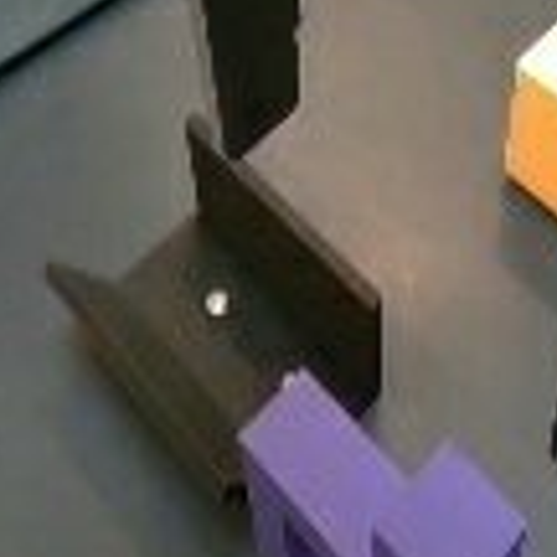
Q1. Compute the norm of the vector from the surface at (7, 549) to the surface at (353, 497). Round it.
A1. 6 in

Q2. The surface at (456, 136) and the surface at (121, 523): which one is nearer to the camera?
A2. the surface at (121, 523)

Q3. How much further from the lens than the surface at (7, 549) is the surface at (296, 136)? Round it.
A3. 4 in

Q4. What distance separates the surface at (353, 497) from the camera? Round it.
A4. 10 in

